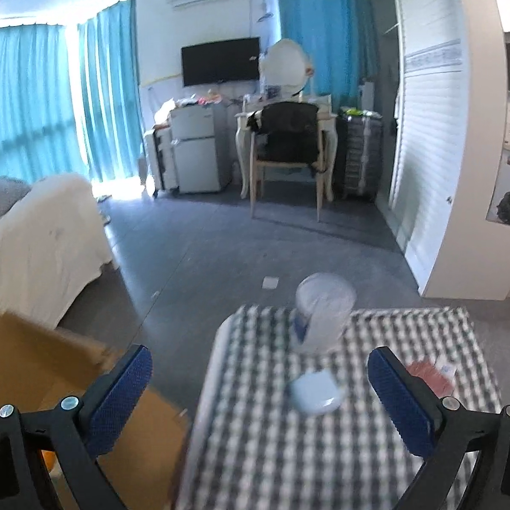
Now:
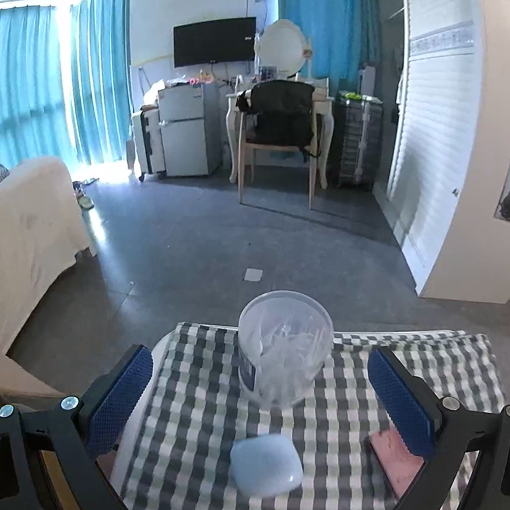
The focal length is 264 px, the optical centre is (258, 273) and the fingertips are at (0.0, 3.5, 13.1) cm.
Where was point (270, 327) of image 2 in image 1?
[313, 299]
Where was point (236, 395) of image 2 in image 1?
[289, 352]
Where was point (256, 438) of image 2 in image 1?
[307, 375]
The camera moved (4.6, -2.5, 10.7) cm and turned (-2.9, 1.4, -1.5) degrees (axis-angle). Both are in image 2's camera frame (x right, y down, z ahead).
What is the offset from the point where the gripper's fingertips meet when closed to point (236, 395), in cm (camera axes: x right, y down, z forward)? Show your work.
In image 1: (289, 352)
Lens distortion: too large to triangulate
Depth: about 20.8 cm
Right of the camera: about -1.9 cm
Down from the camera: about 10.4 cm
Offset = (right, down, depth) - fingertips = (-1.9, 10.4, 20.8) - (0.0, 3.5, 13.1) = (-1.9, 6.9, 7.7) cm
Between the fingers? no
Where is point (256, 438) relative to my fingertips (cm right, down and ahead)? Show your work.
In image 1: (307, 375)
Lens distortion: too large to triangulate
Depth: about 16.8 cm
Right of the camera: about -0.2 cm
Down from the camera: about 12.2 cm
Offset = (right, down, depth) - fingertips = (-0.2, 12.2, 16.8) - (0.0, 3.5, 13.1) = (-0.2, 8.7, 3.7) cm
Between the fingers? no
